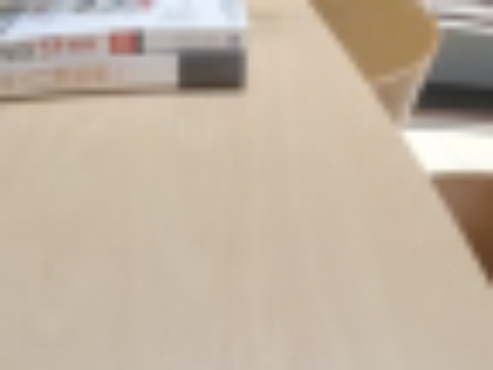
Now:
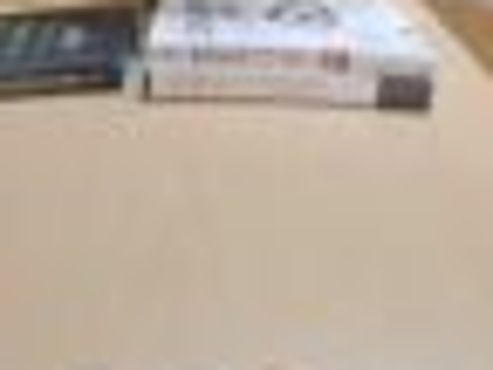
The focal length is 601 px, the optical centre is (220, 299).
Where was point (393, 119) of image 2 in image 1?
[199, 100]
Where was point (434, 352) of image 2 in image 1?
[130, 357]
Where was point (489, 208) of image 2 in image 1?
[279, 186]
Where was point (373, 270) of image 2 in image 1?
[90, 263]
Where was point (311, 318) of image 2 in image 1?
out of view
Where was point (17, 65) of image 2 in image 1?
out of view
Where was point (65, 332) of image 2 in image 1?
out of view
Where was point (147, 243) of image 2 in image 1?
out of view
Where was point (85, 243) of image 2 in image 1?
out of view
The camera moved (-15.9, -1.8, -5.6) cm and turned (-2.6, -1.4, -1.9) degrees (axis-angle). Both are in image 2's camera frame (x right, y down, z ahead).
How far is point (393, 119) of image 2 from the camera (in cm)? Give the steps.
In image 1: (199, 100)
Lens distortion: too large to triangulate
Estimated depth ≈ 51.3 cm
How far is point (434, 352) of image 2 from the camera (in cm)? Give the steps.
In image 1: (130, 357)
Lens distortion: too large to triangulate
Estimated depth ≈ 33.0 cm
